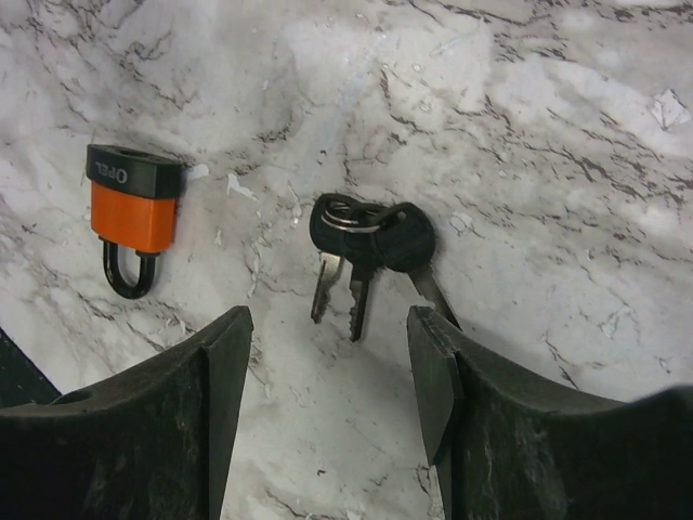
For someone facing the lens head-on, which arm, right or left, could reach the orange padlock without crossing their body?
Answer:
right
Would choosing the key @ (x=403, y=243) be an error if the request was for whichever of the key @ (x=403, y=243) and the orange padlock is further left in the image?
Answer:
yes
